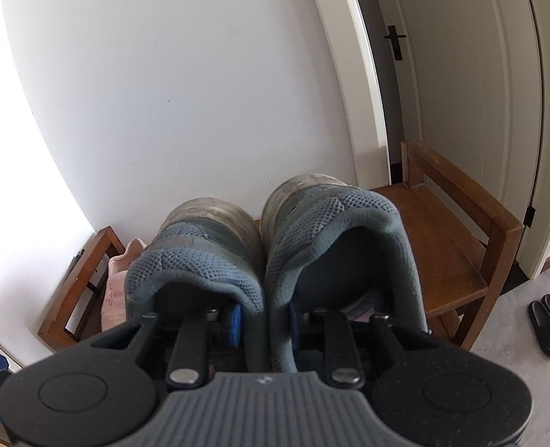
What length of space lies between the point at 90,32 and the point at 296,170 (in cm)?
50.1

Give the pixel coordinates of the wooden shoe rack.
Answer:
[451, 240]

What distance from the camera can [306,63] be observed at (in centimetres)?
42.7

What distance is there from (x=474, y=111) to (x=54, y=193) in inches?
59.96

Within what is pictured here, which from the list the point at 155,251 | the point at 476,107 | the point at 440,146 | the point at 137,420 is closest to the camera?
the point at 137,420

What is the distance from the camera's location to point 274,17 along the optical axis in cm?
38.2

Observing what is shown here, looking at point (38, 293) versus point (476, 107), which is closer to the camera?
point (38, 293)

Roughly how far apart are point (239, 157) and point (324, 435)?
0.497 meters

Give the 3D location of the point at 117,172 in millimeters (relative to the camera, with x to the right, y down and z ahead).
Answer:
(-314, -105, 480)

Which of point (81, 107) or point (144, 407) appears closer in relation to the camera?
point (144, 407)

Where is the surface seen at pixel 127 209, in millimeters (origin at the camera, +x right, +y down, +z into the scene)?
(-313, -32, 525)

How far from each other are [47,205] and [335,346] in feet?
1.900

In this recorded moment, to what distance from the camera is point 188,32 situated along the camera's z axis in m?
0.374

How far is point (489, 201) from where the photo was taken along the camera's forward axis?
0.269m

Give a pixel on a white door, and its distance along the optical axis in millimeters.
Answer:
(466, 93), 934 millimeters

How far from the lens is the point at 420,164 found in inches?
16.43

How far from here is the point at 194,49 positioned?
0.392 metres

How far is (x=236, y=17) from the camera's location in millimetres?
374

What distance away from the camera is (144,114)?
434mm
